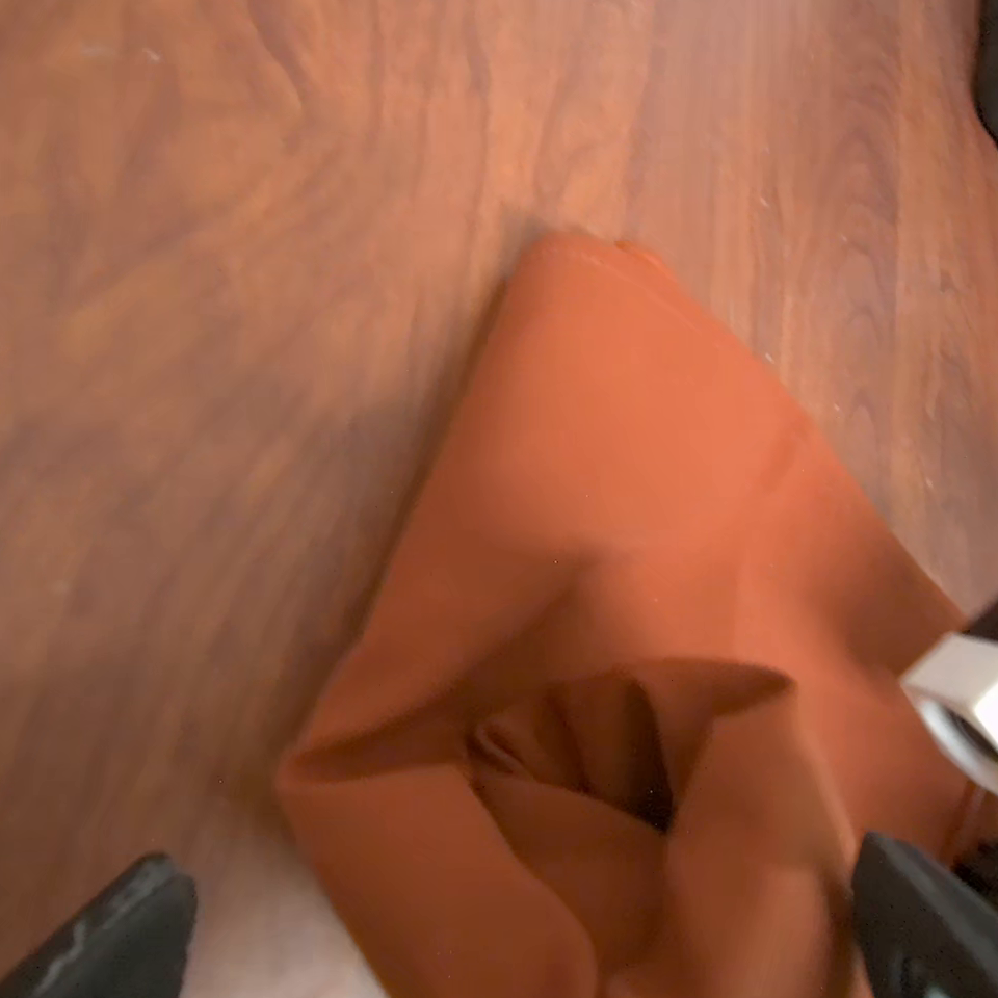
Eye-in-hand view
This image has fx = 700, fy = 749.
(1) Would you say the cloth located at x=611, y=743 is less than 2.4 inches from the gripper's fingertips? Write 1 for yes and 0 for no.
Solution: 1
